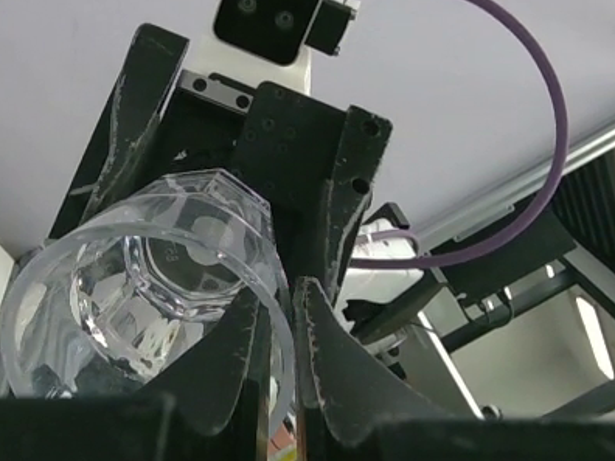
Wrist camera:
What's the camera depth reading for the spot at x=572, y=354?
about 4.100 m
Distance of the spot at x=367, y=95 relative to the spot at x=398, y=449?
about 0.783 m
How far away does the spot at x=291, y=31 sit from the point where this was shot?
about 0.275 m
